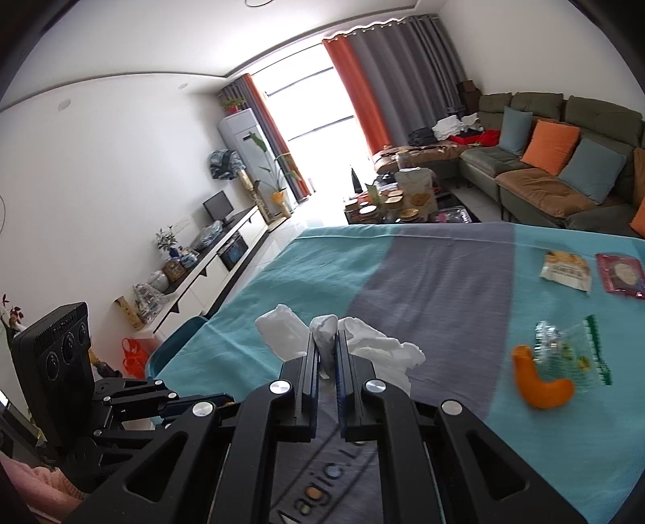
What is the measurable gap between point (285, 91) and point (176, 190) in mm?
2258

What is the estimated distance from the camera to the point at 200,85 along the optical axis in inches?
87.69

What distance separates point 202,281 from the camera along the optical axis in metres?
1.870

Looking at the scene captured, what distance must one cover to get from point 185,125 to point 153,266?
6.124 ft

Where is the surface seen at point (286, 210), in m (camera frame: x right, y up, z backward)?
(-0.518, 0.933, -3.239)

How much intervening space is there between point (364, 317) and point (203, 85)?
371.7cm

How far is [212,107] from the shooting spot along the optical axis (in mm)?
2737

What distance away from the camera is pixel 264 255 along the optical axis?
8.333 ft

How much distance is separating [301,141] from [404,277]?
380.0 cm

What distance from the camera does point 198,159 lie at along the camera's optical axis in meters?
2.470

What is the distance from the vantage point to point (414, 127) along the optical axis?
2.785 metres

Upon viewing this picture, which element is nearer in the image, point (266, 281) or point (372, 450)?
point (372, 450)

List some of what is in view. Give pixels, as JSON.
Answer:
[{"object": "crumpled white tissue", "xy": [363, 350]}, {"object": "red packet", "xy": [621, 274]}, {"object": "yellow snack packet", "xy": [566, 270]}, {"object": "orange peel", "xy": [540, 382]}]

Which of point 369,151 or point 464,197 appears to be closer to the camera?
point 464,197

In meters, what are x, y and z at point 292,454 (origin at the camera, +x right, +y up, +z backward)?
(-0.024, -0.130, -0.150)

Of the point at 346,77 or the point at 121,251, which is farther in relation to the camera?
the point at 346,77

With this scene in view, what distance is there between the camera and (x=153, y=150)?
1.835 metres

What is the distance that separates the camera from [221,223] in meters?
2.550
